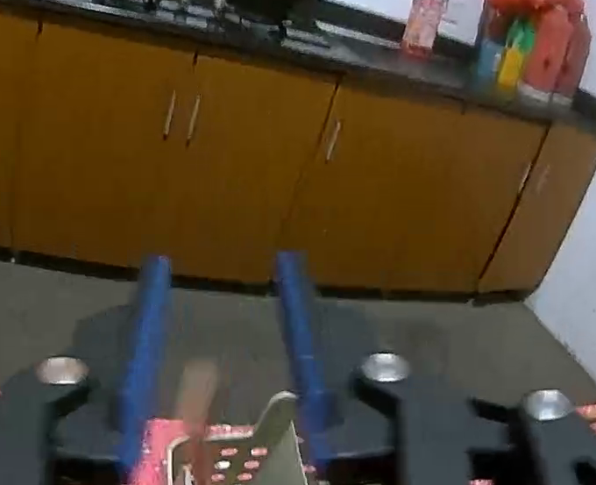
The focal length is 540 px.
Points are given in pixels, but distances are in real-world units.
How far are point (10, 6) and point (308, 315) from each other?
48.07 inches

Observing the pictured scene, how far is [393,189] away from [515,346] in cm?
79.5

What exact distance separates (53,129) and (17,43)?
0.230 m

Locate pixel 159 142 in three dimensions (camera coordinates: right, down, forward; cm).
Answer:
(-34.0, -24.3, 128.9)

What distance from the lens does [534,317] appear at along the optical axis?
6.745 ft

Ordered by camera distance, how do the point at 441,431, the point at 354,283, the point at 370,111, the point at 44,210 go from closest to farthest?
the point at 441,431 → the point at 44,210 → the point at 370,111 → the point at 354,283

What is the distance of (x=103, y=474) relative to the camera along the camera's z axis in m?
0.070

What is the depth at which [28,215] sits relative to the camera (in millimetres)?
1296

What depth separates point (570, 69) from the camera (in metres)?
1.816

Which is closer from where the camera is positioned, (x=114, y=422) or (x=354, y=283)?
(x=114, y=422)

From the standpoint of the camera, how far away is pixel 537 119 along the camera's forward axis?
1614 millimetres

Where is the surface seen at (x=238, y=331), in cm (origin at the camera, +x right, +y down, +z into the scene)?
(-15.8, 24.8, 149.0)

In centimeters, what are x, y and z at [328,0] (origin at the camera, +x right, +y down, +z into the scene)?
(12.1, -83.4, 175.5)

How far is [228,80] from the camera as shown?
1.251m

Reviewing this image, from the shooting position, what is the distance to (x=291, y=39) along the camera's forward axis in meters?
1.359

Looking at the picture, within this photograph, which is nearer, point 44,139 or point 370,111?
point 44,139

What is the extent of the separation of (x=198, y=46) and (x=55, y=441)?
4.038 ft

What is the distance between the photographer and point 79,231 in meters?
1.366

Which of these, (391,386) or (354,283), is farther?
(354,283)

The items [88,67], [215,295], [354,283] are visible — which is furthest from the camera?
[354,283]

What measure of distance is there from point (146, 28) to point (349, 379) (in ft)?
3.955

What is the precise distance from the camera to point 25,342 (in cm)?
117.7

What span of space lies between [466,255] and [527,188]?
0.311m
